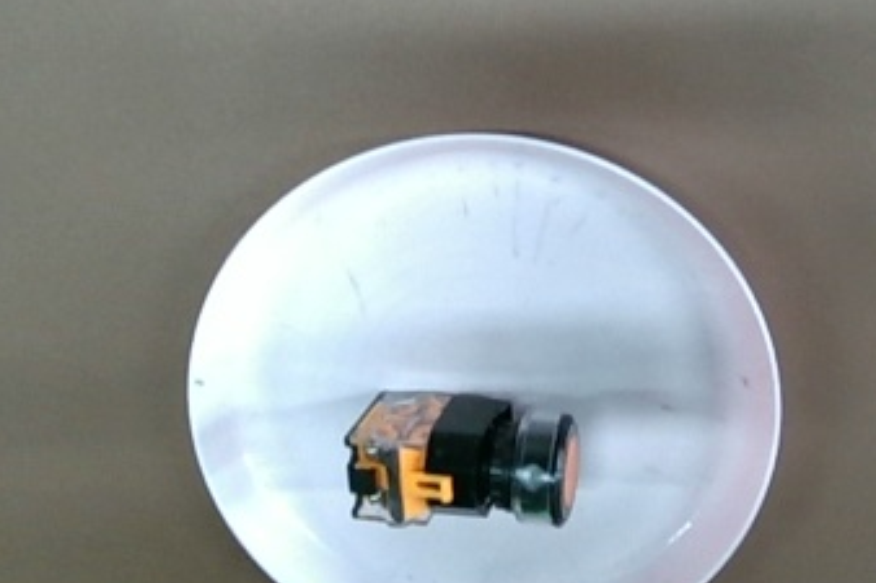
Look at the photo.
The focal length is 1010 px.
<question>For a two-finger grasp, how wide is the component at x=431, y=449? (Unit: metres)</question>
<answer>0.037</answer>
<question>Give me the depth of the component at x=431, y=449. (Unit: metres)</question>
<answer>0.300</answer>
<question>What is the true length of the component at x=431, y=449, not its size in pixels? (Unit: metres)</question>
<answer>0.069</answer>
